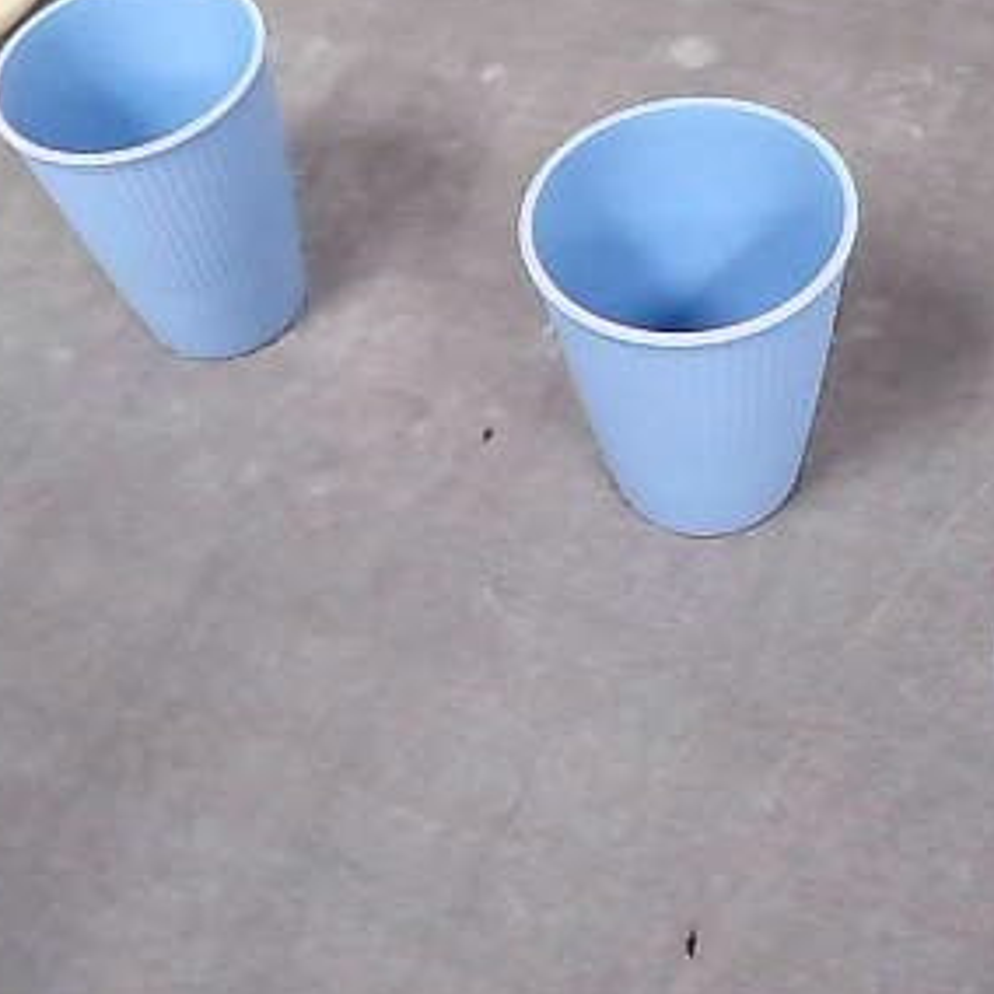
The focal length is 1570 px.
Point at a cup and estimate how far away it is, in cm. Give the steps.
Pixel: (687, 229)
Edge pixels: (627, 499), (715, 99)
Apparent size = √((715 − 627)² + (499 − 99)²) = 410 px
Physical size ≈ 11.6 cm
Distance = focal length × physical size ÷ apparent size = 1570 × 11.6 ÷ 410 = 44.4 cm
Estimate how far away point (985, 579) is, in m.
0.431
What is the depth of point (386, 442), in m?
0.493
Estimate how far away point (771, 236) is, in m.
0.424
